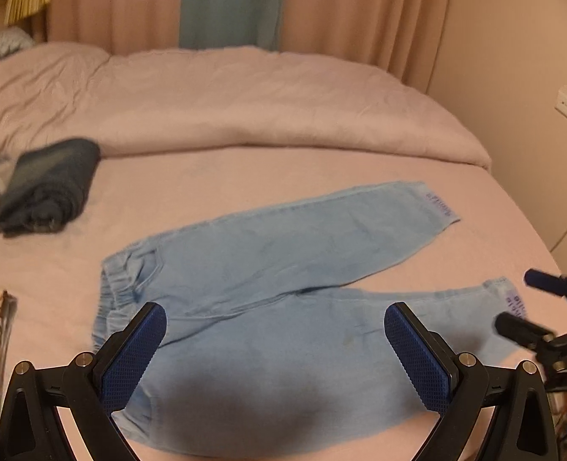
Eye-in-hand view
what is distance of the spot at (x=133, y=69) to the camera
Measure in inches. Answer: 28.5
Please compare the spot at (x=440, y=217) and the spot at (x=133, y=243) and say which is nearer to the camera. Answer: spot at (x=133, y=243)
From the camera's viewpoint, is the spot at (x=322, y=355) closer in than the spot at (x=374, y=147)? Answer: Yes.
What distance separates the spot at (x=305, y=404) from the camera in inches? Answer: 9.2
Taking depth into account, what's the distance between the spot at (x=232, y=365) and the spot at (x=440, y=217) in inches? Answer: 19.1
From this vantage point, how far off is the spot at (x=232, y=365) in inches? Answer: 10.1
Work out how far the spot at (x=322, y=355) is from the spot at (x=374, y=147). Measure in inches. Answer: 20.8
